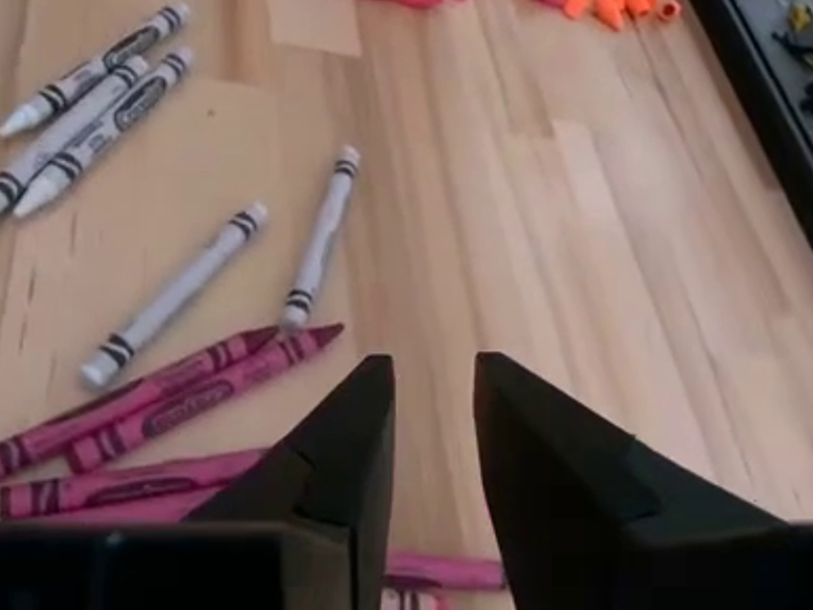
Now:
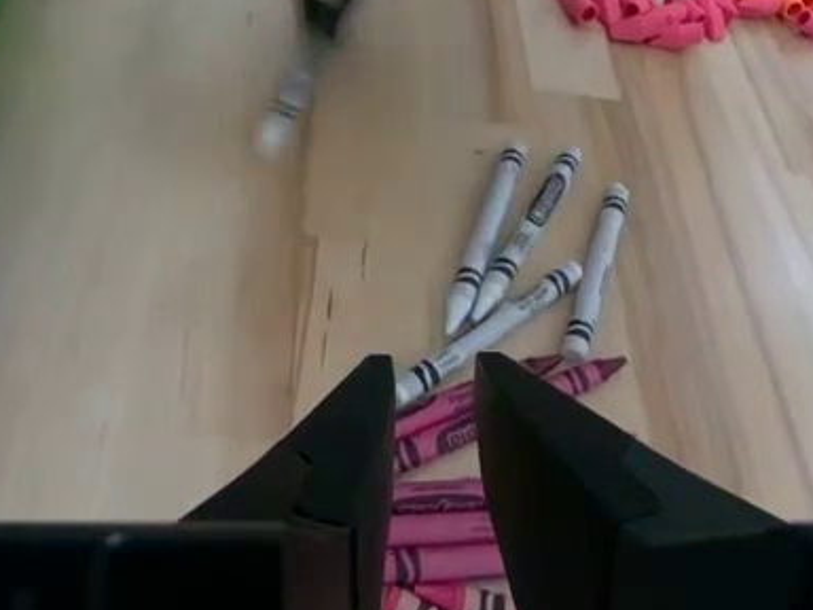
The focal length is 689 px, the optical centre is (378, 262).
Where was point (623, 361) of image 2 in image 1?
[341, 327]
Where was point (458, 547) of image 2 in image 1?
hidden
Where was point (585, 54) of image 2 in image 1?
[329, 6]
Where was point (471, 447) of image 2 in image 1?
[181, 430]
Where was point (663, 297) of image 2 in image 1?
[386, 260]
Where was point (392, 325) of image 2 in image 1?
[99, 304]
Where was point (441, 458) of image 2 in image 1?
[147, 443]
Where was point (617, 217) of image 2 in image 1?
[345, 182]
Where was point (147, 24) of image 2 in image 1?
out of view
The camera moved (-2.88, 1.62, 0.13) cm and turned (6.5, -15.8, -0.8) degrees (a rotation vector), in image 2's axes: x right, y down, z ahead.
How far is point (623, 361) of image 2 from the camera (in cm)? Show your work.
Match in image 1: (341, 327)
Lens distortion: small
Without the rotation = (341, 327) rotated by (-6.5, 15.8, 0.8) degrees = (533, 411)
Shift in x = 533 - 623 = -90 px
Pixels from centre = 533 - 378 = 155 px
Depth = (focal length * move right - pixels from centre * move ahead) / shift = (689 * (-2.88) - 155 * 0.13) / (-90) = (-1984.32 - 20.15) / (-90) = -2004.47 / (-90) = 22.3 cm
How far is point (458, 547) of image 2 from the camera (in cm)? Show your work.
Match in image 1: hidden, so can't triangulate
Depth: about 17.6 cm
